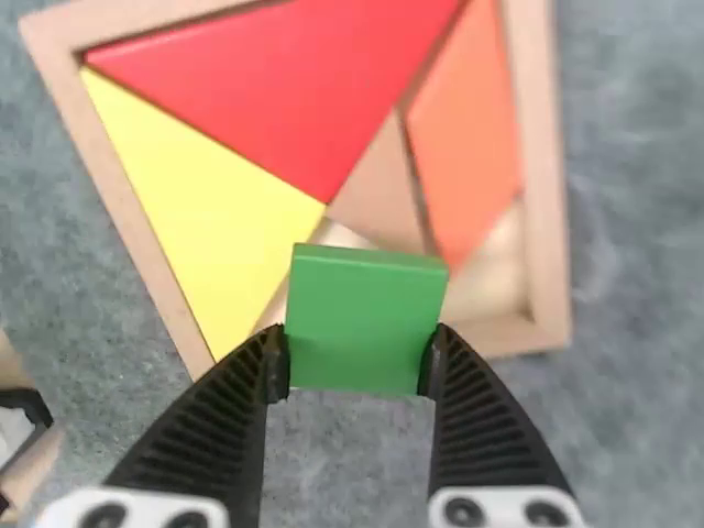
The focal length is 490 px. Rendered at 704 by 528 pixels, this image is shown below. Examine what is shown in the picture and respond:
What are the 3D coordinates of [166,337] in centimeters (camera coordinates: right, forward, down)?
(-6.6, 16.7, 2.4)

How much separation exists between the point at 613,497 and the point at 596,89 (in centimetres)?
15.7

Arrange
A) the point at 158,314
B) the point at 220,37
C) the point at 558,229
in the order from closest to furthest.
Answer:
1. the point at 220,37
2. the point at 558,229
3. the point at 158,314

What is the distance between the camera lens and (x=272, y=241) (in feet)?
0.459

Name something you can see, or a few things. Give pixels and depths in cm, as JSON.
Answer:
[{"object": "red triangle", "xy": [286, 84], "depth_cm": 12.1}, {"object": "green square", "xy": [365, 319], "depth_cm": 12.1}]

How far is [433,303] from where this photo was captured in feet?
0.391

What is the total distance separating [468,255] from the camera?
141mm

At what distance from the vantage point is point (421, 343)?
12.5 centimetres

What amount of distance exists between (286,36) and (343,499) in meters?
0.170

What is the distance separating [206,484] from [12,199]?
0.382ft

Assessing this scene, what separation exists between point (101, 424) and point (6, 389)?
0.131ft

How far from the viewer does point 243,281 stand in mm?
146

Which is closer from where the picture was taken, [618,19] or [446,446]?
[446,446]

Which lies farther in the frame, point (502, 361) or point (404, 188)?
point (502, 361)

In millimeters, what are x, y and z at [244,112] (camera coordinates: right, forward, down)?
(-30, 124, -38)

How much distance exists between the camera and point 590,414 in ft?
0.581

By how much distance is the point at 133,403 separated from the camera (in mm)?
179

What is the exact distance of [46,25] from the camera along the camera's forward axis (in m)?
0.117
